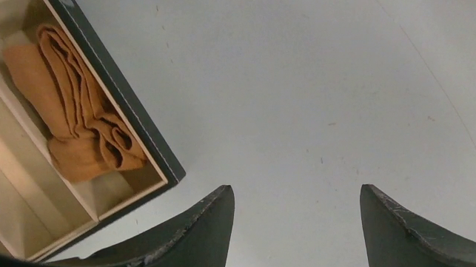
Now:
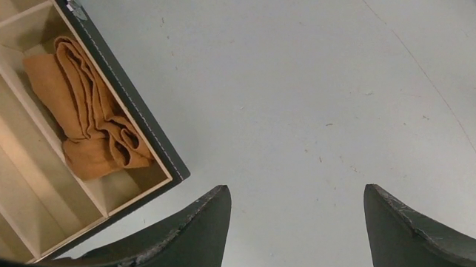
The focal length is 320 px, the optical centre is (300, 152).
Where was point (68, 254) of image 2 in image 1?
[55, 256]
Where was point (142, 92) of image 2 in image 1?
[135, 85]
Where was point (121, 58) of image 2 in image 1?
[112, 48]
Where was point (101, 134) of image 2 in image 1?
[91, 134]
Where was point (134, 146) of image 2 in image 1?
[126, 147]
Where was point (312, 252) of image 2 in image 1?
[310, 255]
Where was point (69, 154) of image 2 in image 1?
[55, 154]
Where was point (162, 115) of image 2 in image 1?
[156, 111]
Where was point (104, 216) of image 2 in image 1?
[94, 220]
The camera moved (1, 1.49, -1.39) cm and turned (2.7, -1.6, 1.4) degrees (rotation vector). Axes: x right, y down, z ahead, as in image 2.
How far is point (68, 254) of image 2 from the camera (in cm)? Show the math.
Match in image 1: (55, 256)
Lens distortion: small
Corrected for the turn = (55, 256) rotated by (-2.7, 1.6, -1.4) degrees = (68, 276)
Shift in y = 276 - 254 = 22 px
Pixels from centre = 276 - 152 = 124 px
Depth = (focal length × move down - pixels from centre × move ahead) / shift = (320 × 1.49 - 124 × (-1.39)) / 22 = (476.8 - (-172.36)) / 22 = 649.16 / 22 = 29.5 cm
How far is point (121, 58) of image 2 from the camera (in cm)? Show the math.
Match in image 1: (112, 48)
Lens distortion: small
Corrected for the turn = (112, 48) rotated by (-2.7, 1.6, -1.4) degrees = (124, 70)
Shift in y = 70 - 58 = 12 px
Pixels from centre = 70 - 152 = -82 px
Depth = (focal length × move down - pixels from centre × move ahead) / shift = (320 × 1.49 - (-82) × (-1.39)) / 12 = (476.8 - 113.98) / 12 = 362.82 / 12 = 30.2 cm
